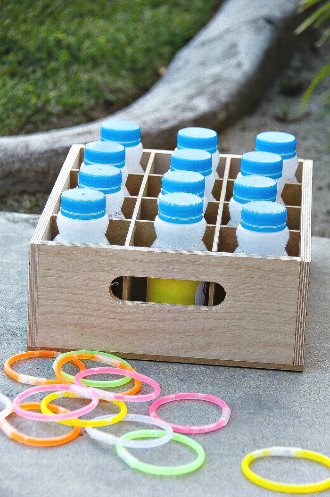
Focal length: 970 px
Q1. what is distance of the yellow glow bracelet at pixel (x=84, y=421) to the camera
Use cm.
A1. 76.1 centimetres

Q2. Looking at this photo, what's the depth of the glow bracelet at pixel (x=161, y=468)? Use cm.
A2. 72.5 centimetres

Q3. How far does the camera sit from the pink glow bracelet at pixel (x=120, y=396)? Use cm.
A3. 79.1 centimetres

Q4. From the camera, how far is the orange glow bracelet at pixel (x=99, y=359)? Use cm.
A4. 83.9 centimetres

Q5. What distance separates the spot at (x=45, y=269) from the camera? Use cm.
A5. 81.8 centimetres

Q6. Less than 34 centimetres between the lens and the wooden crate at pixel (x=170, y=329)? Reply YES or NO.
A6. NO

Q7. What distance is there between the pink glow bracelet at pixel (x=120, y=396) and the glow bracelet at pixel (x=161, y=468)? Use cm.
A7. 8.7 centimetres

